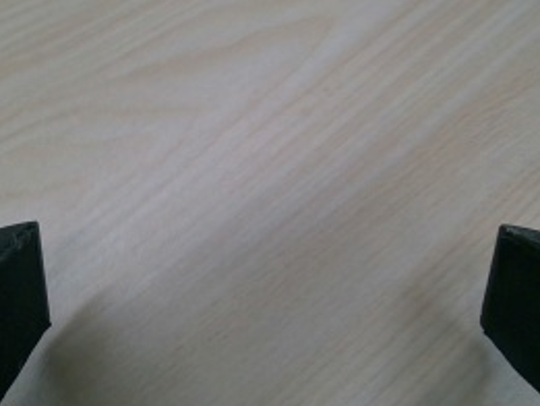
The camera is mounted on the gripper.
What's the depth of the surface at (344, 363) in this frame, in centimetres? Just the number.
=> 10.2
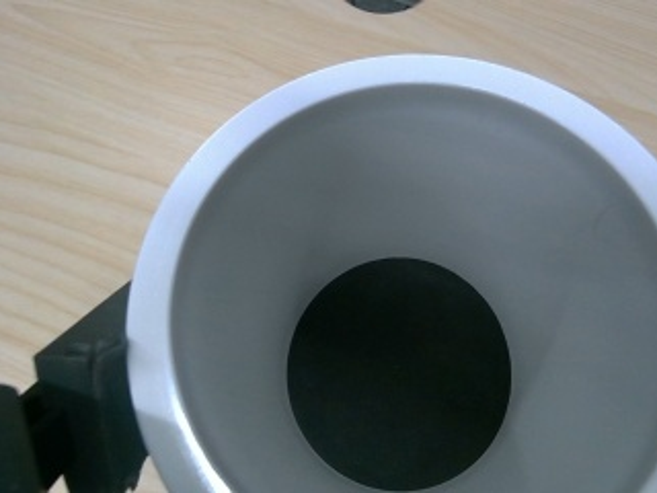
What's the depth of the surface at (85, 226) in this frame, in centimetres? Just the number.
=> 18.7
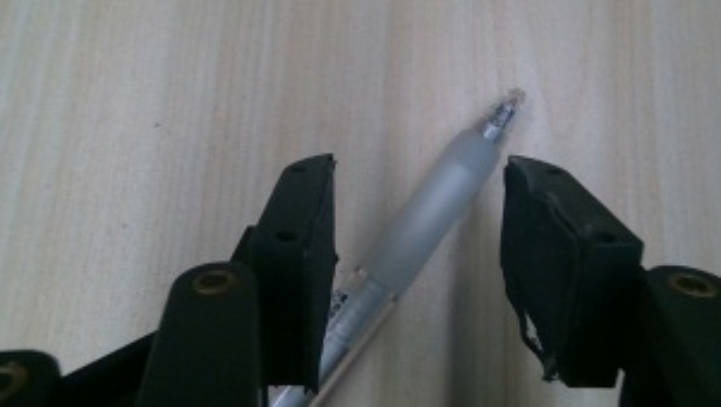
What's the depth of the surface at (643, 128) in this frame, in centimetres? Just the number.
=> 12.4
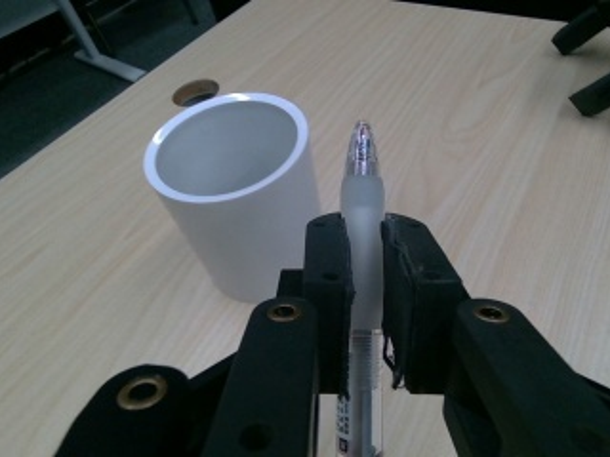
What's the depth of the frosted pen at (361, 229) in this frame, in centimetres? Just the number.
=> 11.3
